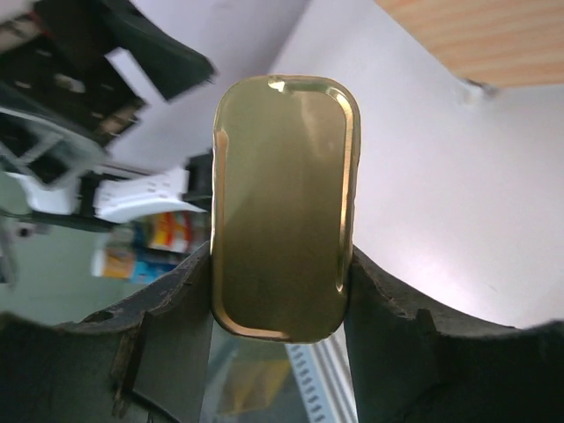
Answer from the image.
Prompt: What's the depth of pixel column 331, row 256 in this frame?
[a] 0.217 meters
[b] 0.066 meters
[c] 0.119 meters
[d] 0.036 meters
Response: c

Prompt: how far away is pixel column 437, row 254 from the camera in this shot
[a] 0.330 meters
[b] 0.165 meters
Response: a

Prompt: Depth comparison between pixel column 515, row 251 and pixel column 357, row 241: which is farther?
[a] pixel column 357, row 241
[b] pixel column 515, row 251
Response: a

Prompt: Now determine: pixel column 488, row 75 or pixel column 189, row 119, which is farther from the camera?
[a] pixel column 488, row 75
[b] pixel column 189, row 119
Response: b

Prompt: How much distance lies between pixel column 357, row 241 and pixel column 277, row 323, point to point?
[a] 0.302 meters
[b] 0.152 meters
[c] 0.599 meters
[d] 0.077 meters
Response: a

Prompt: Please report the distance between the lens and pixel column 277, row 323.
[a] 0.081 meters
[b] 0.124 meters
Response: b

